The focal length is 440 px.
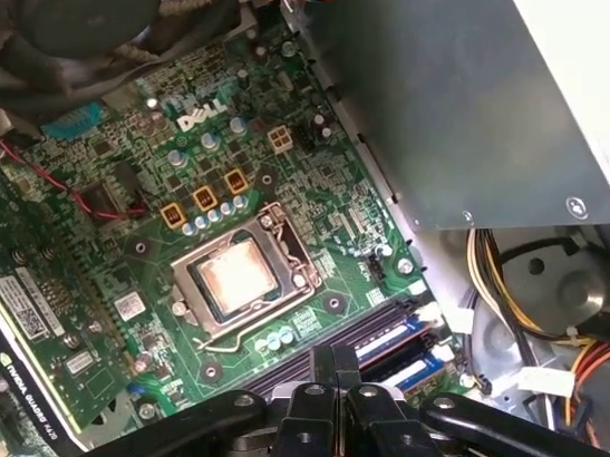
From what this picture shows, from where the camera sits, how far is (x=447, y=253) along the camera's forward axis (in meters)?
0.252

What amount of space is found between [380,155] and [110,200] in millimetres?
143

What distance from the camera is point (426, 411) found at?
4.40 inches

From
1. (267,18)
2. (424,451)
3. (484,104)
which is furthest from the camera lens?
(267,18)

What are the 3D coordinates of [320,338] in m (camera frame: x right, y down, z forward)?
(0.008, 0.059, 0.235)

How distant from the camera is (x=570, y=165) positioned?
0.354 feet

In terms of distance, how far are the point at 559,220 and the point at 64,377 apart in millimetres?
178

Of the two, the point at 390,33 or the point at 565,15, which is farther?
the point at 390,33

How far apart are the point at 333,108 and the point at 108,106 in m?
0.119

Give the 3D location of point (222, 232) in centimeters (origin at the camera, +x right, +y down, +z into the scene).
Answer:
(-4.3, 0.2, 23.0)

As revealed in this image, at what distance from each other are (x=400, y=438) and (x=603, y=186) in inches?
2.88

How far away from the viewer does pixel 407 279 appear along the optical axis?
0.787 feet

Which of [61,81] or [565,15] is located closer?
[565,15]

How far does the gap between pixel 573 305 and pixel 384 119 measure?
0.165 m

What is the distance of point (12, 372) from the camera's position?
0.512ft

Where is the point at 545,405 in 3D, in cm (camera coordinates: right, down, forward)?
(12.8, 9.4, 23.1)

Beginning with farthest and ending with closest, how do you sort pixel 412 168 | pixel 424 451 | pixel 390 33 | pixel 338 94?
pixel 338 94, pixel 412 168, pixel 390 33, pixel 424 451

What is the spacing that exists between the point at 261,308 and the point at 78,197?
11.1 centimetres

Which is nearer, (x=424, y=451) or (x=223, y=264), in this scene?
(x=424, y=451)

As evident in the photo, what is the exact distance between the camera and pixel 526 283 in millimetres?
256

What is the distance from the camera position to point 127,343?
0.742 ft

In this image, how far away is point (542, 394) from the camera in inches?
9.09

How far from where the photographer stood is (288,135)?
0.225 meters
